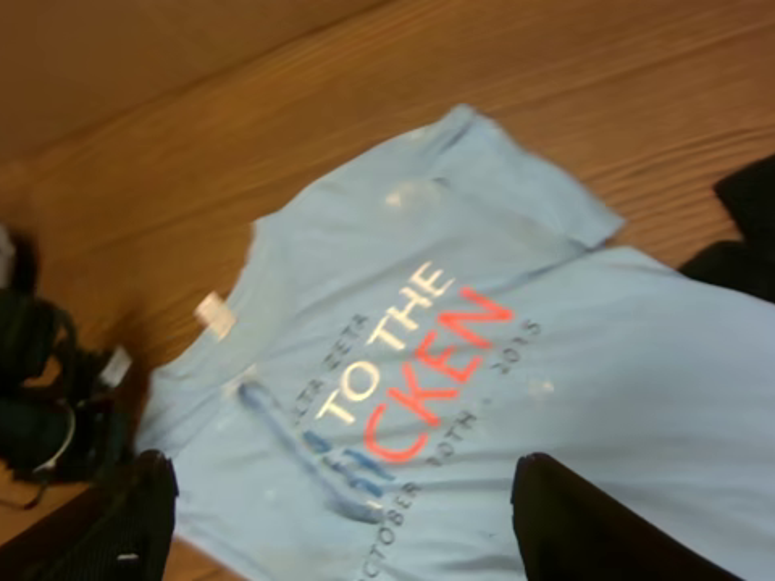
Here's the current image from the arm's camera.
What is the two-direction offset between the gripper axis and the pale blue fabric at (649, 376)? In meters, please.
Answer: The gripper should go 0.250 m to the right and 0.172 m down.
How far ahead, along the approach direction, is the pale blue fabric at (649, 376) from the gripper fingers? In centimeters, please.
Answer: The pale blue fabric at (649, 376): 28.8 cm.
